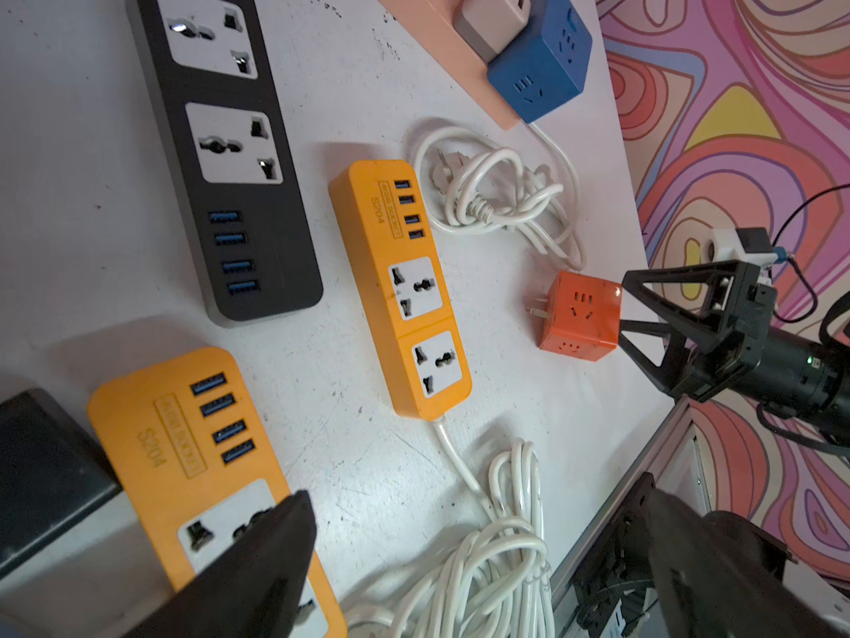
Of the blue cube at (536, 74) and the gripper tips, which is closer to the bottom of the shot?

the gripper tips

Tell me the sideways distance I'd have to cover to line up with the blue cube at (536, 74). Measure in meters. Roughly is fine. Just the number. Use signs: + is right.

0.05

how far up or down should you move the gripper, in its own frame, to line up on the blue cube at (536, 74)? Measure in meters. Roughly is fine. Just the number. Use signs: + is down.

-0.12

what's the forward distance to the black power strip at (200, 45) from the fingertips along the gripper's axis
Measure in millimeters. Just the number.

137

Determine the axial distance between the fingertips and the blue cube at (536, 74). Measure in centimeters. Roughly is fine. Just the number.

28

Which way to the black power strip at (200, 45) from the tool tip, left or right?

left

